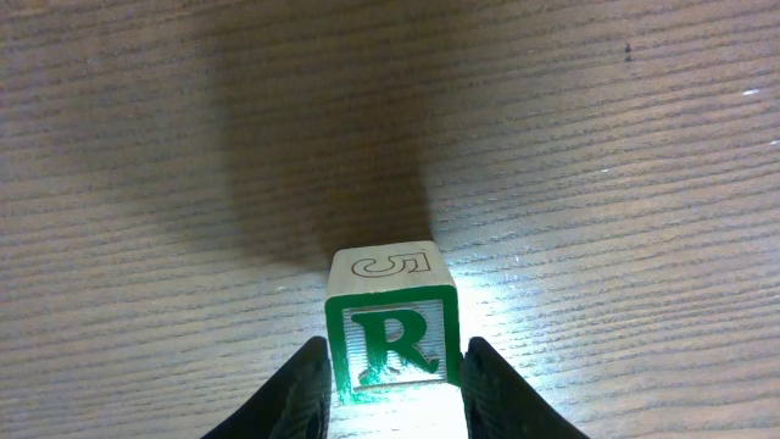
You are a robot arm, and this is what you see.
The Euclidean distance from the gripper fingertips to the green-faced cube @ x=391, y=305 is 16 mm.
